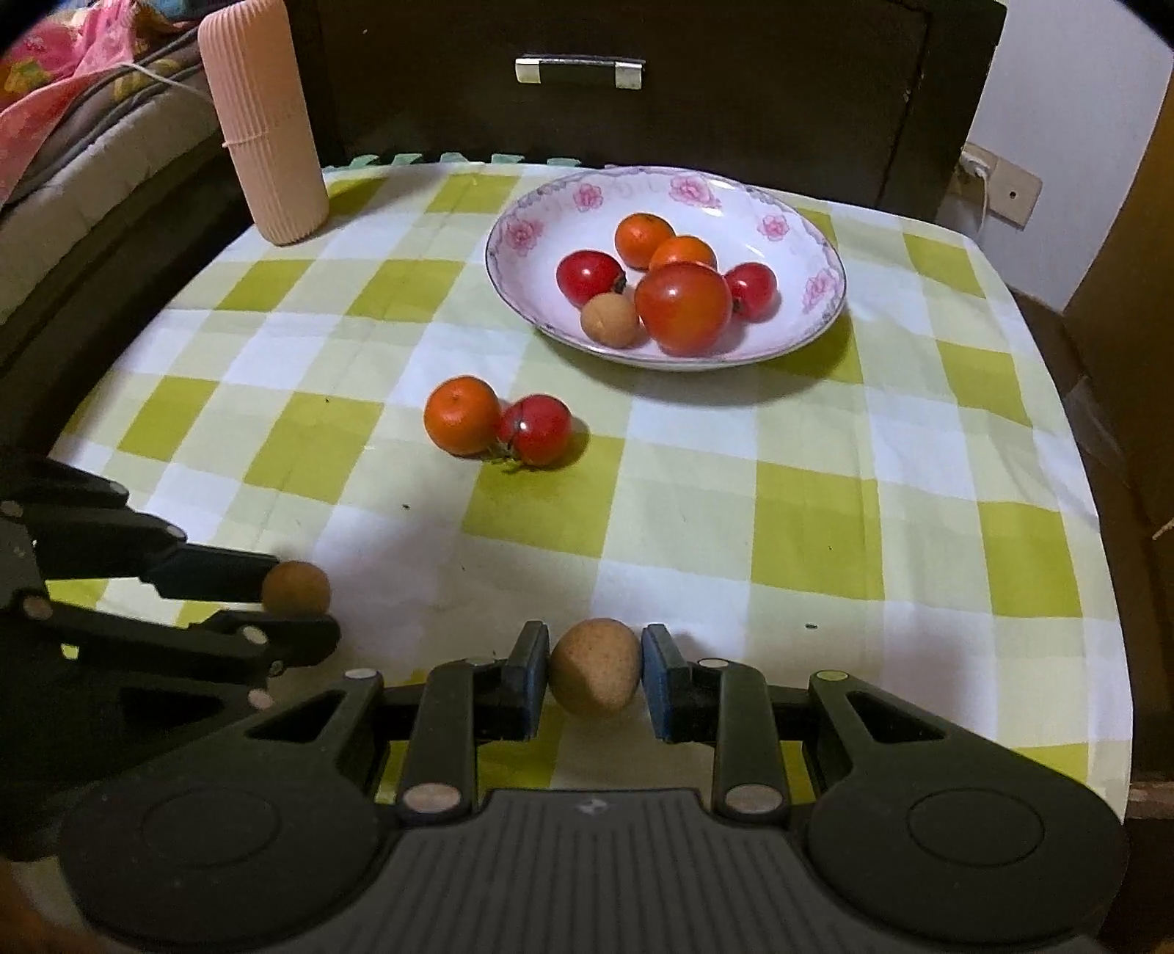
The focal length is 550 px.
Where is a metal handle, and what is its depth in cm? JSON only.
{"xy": [579, 72], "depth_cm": 27.9}
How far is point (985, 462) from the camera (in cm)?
21.4
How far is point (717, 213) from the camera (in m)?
0.289
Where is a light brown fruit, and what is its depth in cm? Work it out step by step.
Location: (594, 666)
Opposite edges: (595, 618), (595, 718)
Span in pixels = 718 - 618 = 100 px
Physical span ≈ 2.5 cm
Depth = focal length * physical span / span in pixels = 550 * 2.5 / 100 = 13.8 cm
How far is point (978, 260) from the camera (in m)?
0.292
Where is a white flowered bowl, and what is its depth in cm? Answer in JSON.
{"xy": [799, 235], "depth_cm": 26.0}
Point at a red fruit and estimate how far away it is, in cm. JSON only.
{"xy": [535, 430], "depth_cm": 20.4}
